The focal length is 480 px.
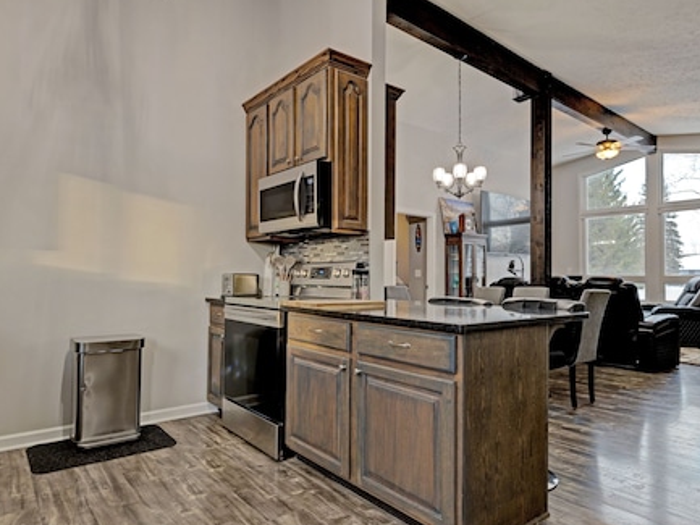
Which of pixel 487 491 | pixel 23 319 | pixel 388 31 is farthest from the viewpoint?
pixel 388 31

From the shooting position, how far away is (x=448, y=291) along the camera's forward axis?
7.88 meters

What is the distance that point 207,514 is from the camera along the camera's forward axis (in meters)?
2.12

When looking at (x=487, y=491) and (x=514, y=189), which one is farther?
(x=514, y=189)

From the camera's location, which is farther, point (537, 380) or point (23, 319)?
point (23, 319)

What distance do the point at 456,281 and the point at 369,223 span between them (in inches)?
189

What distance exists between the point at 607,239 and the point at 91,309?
9.16 m

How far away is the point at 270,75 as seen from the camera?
423 cm

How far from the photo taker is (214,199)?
12.7ft

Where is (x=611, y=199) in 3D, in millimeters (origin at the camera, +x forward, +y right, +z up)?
(9312, 5065, 1218)

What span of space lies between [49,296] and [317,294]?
182 centimetres

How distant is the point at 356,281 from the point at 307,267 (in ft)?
2.17

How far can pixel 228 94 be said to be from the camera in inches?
156

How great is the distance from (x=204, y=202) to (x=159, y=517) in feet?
7.86

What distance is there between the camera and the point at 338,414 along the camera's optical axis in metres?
2.30

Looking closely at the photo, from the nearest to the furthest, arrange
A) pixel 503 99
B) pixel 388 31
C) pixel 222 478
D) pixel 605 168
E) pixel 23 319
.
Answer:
pixel 222 478
pixel 23 319
pixel 388 31
pixel 503 99
pixel 605 168

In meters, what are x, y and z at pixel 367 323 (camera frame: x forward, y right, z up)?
(2.13, 0.08, -0.28)

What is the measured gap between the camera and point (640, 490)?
240 cm

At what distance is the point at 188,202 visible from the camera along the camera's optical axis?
147 inches

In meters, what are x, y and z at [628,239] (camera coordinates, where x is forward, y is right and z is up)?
(9.02, 5.21, 0.42)

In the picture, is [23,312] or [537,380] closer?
[537,380]

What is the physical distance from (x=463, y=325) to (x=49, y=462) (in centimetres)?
254

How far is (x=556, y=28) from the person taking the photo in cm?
464
